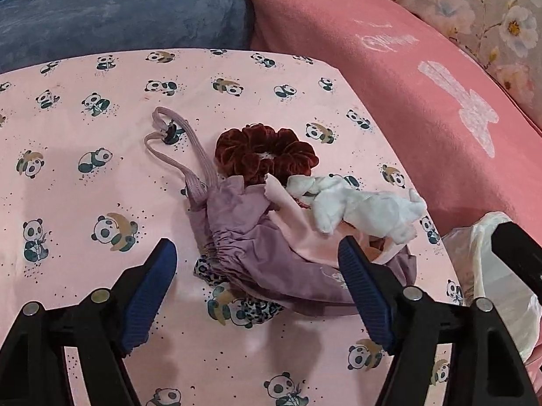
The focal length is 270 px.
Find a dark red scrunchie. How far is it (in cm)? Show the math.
Position in the image: (265, 150)
Edge pixels: (214, 154), (315, 154)
Span in pixels = 315 - 214 = 101 px
True span ≈ 8.6 cm
Distance from the camera = focal length * true span / span in pixels = 270 * 8.6 / 101 = 23.0 cm
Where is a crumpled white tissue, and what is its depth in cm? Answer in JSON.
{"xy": [366, 209], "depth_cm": 14.8}
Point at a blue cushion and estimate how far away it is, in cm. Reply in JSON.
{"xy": [99, 18], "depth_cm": 35.5}
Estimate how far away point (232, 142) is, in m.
0.218
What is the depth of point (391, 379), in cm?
4.3
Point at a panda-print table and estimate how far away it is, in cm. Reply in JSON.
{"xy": [33, 233], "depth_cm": 15.0}
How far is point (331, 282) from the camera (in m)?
0.133
